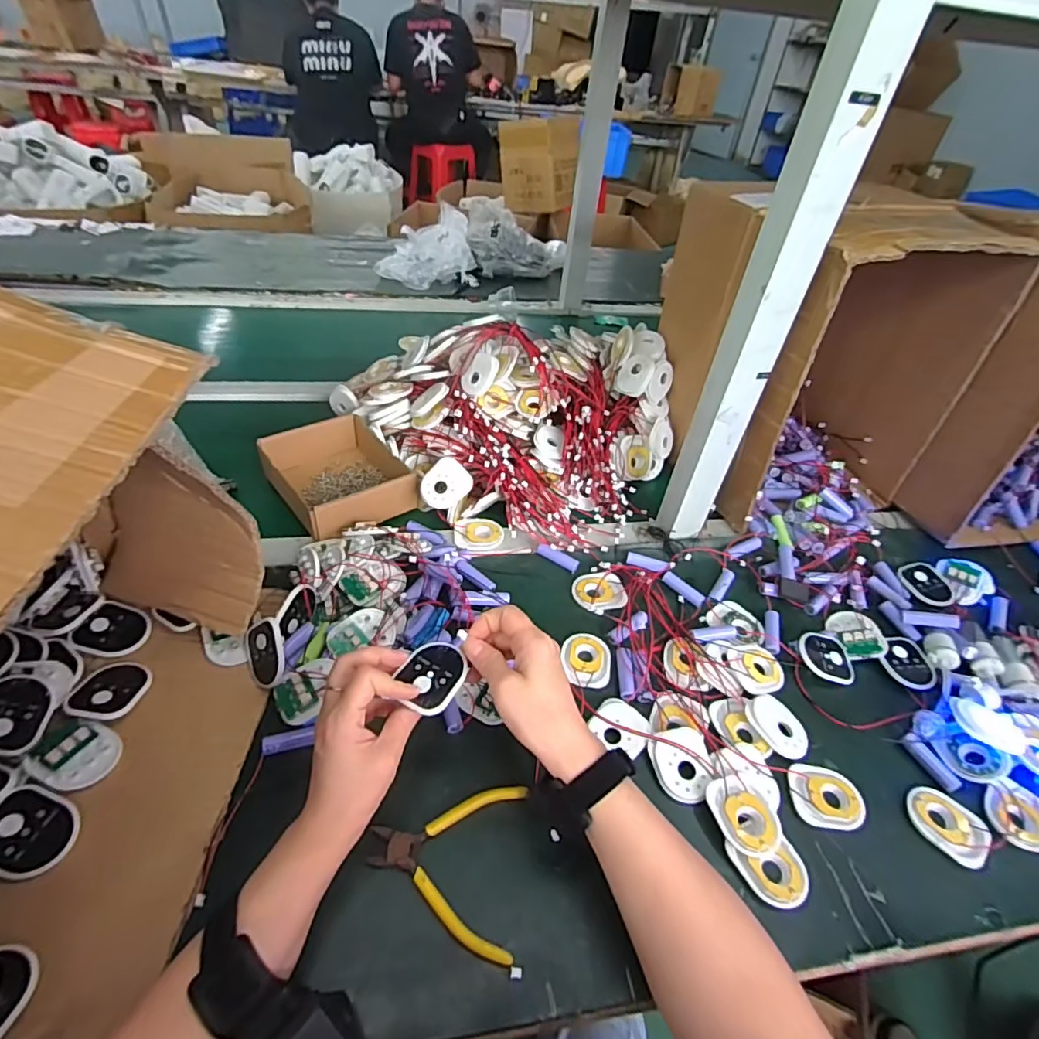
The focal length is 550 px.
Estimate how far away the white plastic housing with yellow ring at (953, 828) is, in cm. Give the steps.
Edges: (906, 794), (988, 856)
Physical size across the view ≈ 8.4 cm
Size in pixels = √((988 − 906)² + (856 − 794)²) = 103 px
Depth = focal length × physical size ÷ size in pixels = 550 × 8.4 ÷ 103 = 44.9 cm
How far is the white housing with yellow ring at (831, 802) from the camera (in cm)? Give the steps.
Edges: (790, 797), (863, 798)
Physical size across the view ≈ 6.1 cm
Size in pixels = √((863 − 790)² + (798 − 797)²) = 73 px
Depth = focal length × physical size ÷ size in pixels = 550 × 6.1 ÷ 73 = 46.0 cm
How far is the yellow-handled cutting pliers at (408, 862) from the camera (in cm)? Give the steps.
Edges: (511, 786), (512, 980)
Physical size across the view ≈ 14.4 cm
Size in pixels = √((512 − 511)² + (980 − 786)²) = 194 px
Depth = focal length × physical size ÷ size in pixels = 550 × 14.4 ÷ 194 = 40.8 cm
